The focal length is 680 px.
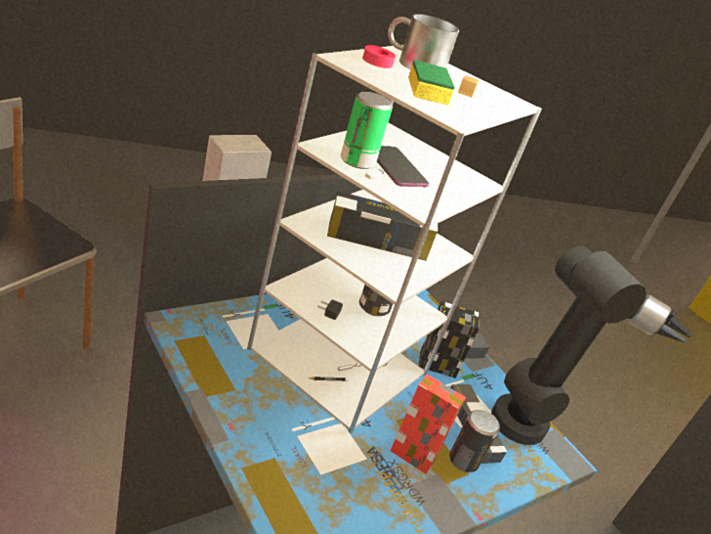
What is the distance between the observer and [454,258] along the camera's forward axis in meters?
1.380

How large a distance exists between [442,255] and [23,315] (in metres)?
1.956

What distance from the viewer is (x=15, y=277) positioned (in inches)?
83.96

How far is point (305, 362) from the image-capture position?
150.7cm

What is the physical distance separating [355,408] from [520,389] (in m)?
0.358

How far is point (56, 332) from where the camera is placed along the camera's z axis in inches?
103.08

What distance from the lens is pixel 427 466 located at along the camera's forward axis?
4.362ft

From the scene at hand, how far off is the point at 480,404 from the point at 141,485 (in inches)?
39.54

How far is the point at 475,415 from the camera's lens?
1337mm

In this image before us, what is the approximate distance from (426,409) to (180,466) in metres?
0.955

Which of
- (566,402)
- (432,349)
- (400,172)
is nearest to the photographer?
(400,172)

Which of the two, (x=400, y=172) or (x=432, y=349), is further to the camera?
(x=432, y=349)

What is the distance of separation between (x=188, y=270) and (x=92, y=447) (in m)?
1.062

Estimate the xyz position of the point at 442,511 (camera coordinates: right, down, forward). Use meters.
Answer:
(0.166, 0.464, 1.276)

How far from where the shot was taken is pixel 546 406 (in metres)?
1.423

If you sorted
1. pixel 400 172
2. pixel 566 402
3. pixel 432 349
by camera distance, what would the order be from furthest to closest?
pixel 432 349
pixel 566 402
pixel 400 172

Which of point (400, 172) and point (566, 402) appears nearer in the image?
point (400, 172)

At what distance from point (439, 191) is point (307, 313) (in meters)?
0.442

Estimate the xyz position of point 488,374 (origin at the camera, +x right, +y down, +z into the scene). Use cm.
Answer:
(32.7, 26.2, 165.2)

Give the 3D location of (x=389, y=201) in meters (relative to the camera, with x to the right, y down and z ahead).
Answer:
(0.057, -0.110, 1.144)

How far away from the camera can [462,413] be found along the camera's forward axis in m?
1.480

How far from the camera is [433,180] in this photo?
49.56 inches
